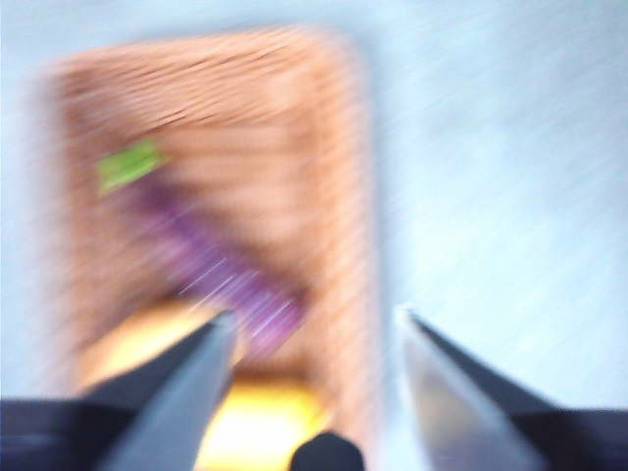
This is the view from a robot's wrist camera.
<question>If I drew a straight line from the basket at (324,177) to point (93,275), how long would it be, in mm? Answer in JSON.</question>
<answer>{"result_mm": 162}</answer>
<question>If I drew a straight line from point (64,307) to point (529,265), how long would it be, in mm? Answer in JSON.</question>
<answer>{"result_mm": 291}</answer>
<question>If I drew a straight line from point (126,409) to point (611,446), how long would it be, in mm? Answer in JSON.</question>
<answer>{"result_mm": 63}</answer>
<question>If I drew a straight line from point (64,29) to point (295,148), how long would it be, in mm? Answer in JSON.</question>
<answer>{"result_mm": 199}</answer>
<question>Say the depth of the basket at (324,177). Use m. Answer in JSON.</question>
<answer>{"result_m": 0.301}</answer>
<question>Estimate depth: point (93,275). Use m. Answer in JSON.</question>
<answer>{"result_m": 0.283}</answer>
